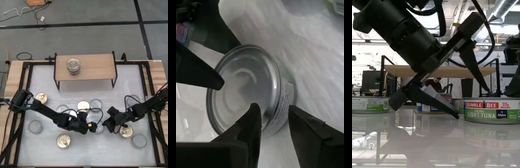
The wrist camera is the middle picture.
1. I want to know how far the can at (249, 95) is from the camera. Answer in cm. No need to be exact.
I'd say 13cm.
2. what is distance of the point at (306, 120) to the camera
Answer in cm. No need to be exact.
Roughly 8cm from the viewpoint.
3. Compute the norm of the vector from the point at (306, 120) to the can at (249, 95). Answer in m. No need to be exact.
About 0.07m apart.
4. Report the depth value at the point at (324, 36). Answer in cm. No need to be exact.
The depth is 14cm.
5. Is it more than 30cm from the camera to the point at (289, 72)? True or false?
false
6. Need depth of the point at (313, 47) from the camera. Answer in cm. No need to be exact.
I'd estimate 14cm.
